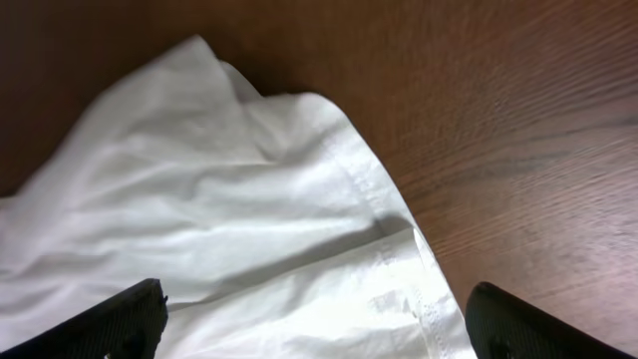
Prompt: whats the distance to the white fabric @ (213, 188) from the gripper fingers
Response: about 13.9 centimetres

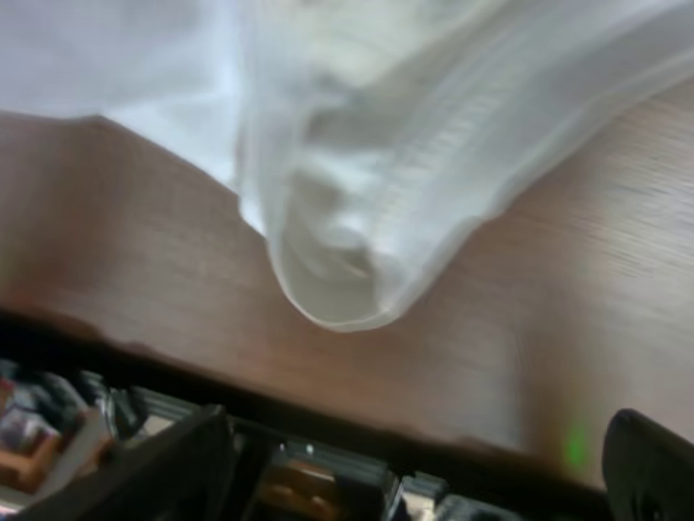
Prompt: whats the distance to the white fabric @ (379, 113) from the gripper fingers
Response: about 10.6 centimetres

